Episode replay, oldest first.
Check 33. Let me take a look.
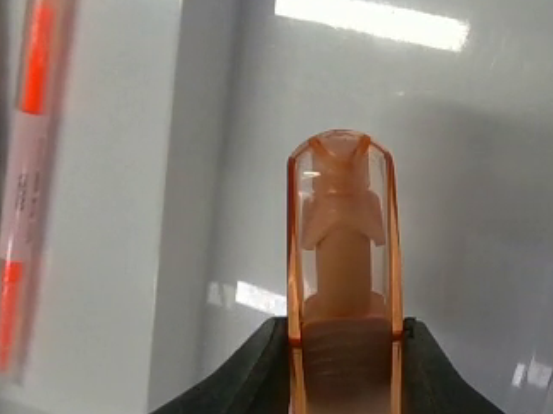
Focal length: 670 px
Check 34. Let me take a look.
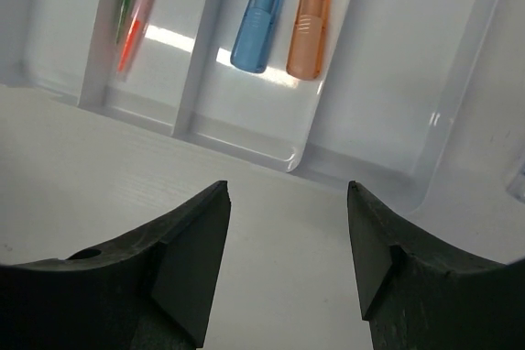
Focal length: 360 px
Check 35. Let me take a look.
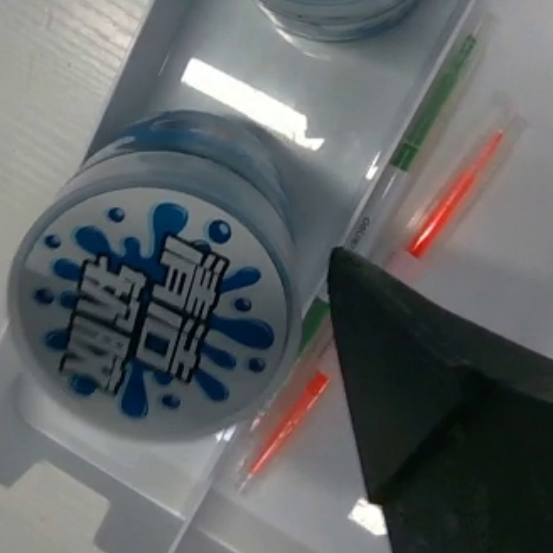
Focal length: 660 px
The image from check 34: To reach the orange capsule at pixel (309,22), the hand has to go right.
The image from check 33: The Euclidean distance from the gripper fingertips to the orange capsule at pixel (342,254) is 0.02 metres.
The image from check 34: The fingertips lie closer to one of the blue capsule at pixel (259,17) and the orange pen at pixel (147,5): the blue capsule.
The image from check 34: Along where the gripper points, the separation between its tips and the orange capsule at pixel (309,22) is 0.17 metres.
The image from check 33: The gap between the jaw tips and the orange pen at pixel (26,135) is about 0.12 metres.
